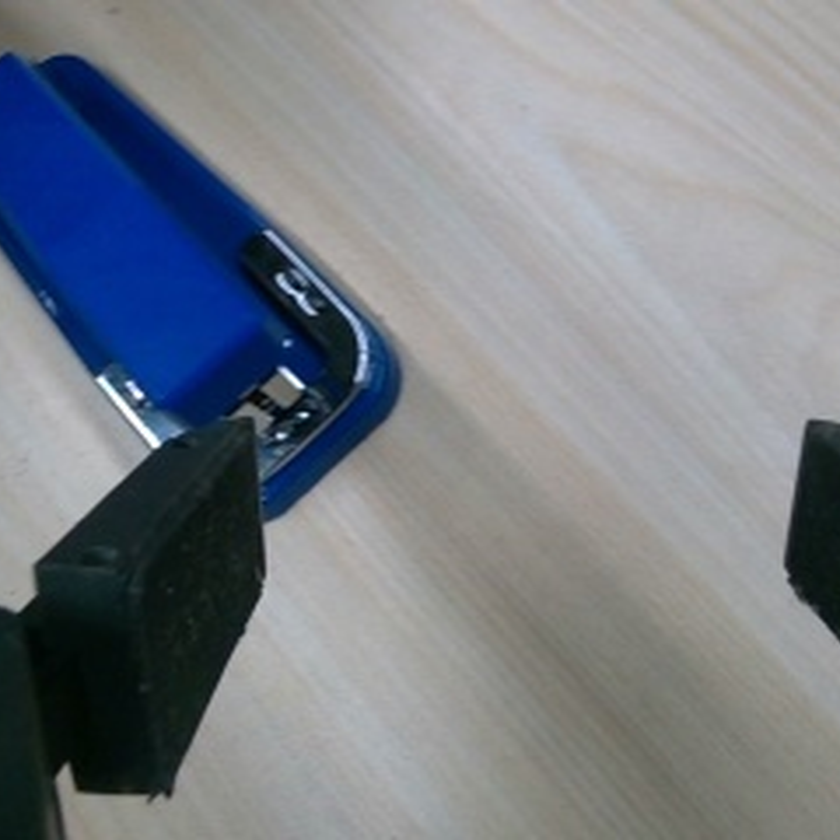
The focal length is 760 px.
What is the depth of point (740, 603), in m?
0.17
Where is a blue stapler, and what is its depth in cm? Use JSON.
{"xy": [208, 323], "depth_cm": 12.6}
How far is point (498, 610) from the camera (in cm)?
16.9
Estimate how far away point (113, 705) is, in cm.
6.5
